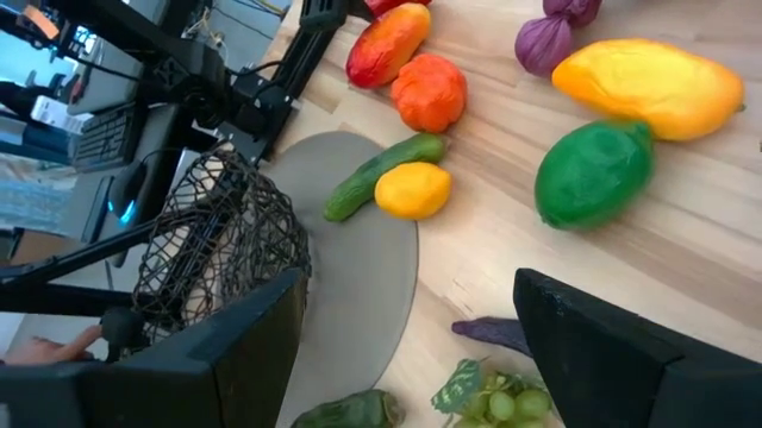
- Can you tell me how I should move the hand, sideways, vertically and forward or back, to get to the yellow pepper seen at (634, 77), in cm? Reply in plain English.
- Measured from the fingertips in the gripper frame, the yellow pepper seen at (634, 77) lies 16.3 cm to the right, 5.3 cm up and 17.9 cm forward.
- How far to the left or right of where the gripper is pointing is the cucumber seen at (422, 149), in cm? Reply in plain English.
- In the left-right direction, the cucumber seen at (422, 149) is displaced from the claw by 3.5 cm to the right.
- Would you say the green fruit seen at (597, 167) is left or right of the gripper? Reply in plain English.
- In this image, the green fruit seen at (597, 167) sits on the gripper's right.
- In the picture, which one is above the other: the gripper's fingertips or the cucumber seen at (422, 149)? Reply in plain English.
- The cucumber seen at (422, 149) appears above the gripper's fingertips in the picture.
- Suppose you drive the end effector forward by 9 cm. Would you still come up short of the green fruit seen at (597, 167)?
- Yes.
